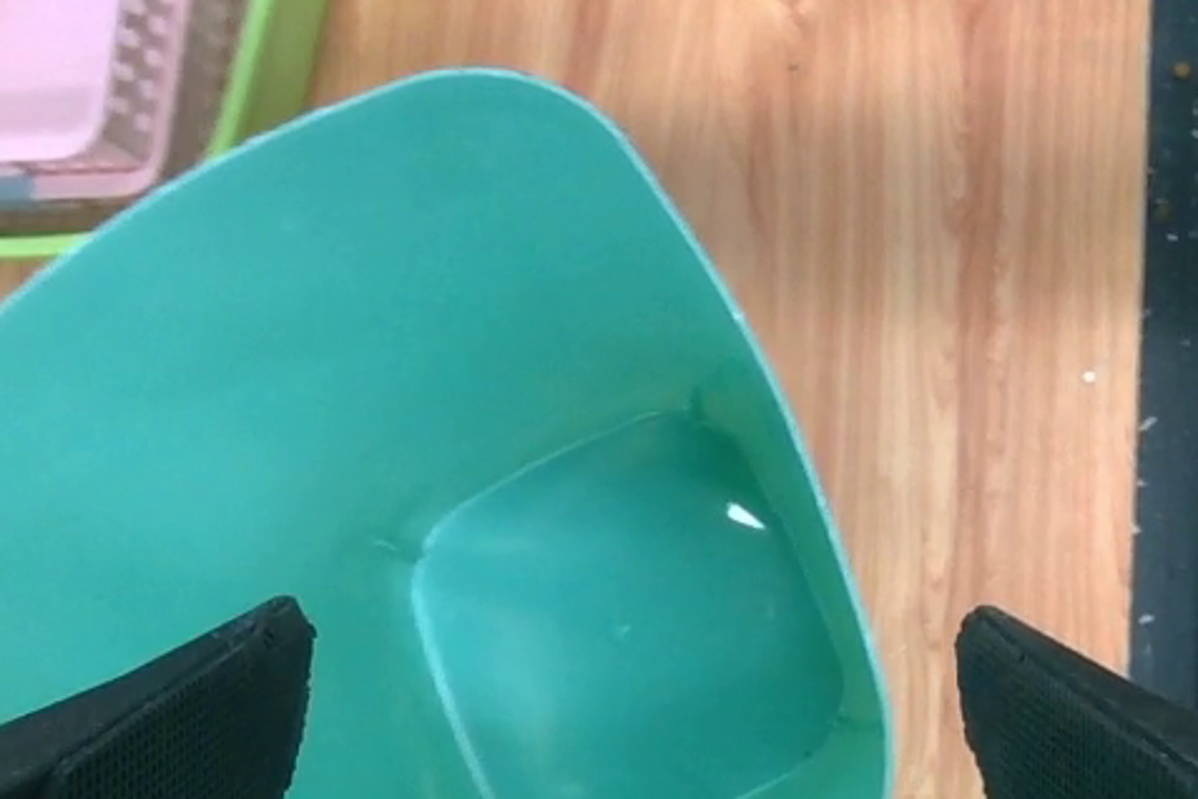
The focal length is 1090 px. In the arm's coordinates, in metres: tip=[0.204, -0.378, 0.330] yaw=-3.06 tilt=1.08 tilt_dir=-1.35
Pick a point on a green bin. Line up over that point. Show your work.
Green bin: pixel (375, 385)
Where the gripper would land: (827, 673)
Offset right in the image ~ -0.140 m
Offset up in the image ~ 0.092 m
Image right, in the arm's axes = (cos(yaw), sin(yaw)) = (cos(-3.06), sin(-3.06)) = (-0.997, -0.082)
Image up, in the arm's axes = (-sin(yaw), cos(yaw)) = (0.082, -0.997)
Move = offset right * image right + offset up * image up = -0.140 * (-0.997, -0.082) + 0.092 * (0.082, -0.997) = (0.147, -0.080) m
Goal = tip + move = (0.204, -0.378) + (0.147, -0.080) = (0.351, -0.458) m
Length of the move = sqrt(0.147**2 + (-0.080)**2) = 0.167 m
Lined up already (within 0.02 m)? 0.167 >= 0.02, so no
